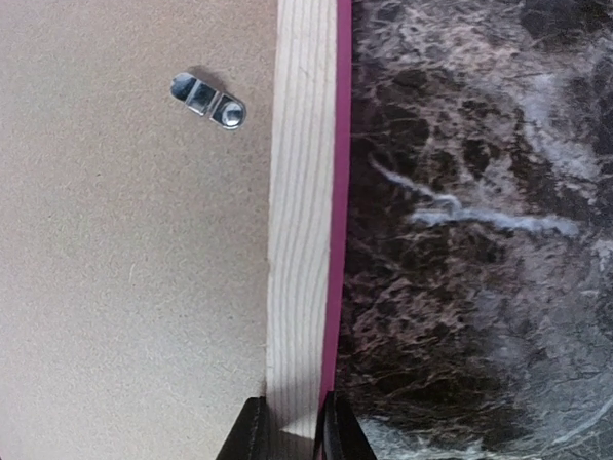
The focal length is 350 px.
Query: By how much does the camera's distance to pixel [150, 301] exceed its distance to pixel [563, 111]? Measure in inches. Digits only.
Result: 1.8
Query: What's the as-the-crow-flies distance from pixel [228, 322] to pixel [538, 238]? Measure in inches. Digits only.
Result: 3.8
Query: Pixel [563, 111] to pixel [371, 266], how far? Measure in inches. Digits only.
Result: 2.7
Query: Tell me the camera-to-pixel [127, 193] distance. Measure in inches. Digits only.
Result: 4.5
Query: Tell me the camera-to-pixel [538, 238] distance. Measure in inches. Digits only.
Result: 3.1
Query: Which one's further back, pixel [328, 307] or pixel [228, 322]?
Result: pixel [228, 322]
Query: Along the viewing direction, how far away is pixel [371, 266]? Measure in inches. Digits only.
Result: 3.7
